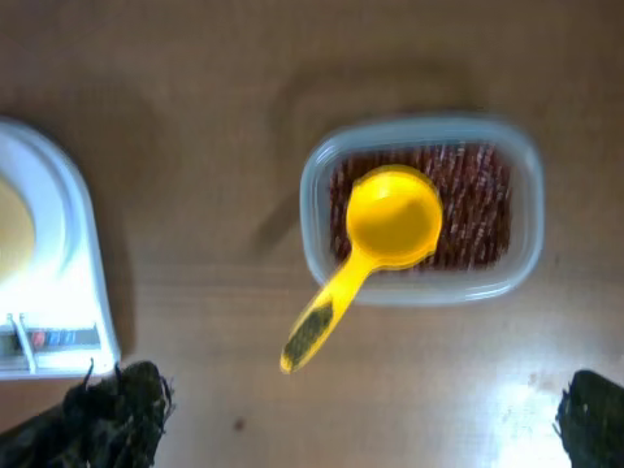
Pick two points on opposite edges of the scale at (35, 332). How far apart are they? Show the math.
Actual span ≈ 21.7 cm
Opposite edges: (37, 133), (37, 377)
Span in pixels = 377 - 133 = 244 px
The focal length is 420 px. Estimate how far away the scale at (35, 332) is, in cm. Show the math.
Depth = focal length · actual span / span in pixels = 420 · 21.7 / 244 = 37.4 cm
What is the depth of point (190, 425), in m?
0.39
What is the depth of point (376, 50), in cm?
33.7
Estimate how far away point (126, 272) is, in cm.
37.5
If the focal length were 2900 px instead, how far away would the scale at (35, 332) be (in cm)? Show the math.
Depth = focal length · actual span / span in pixels = 2900 · 21.7 / 244 = 257.9 cm
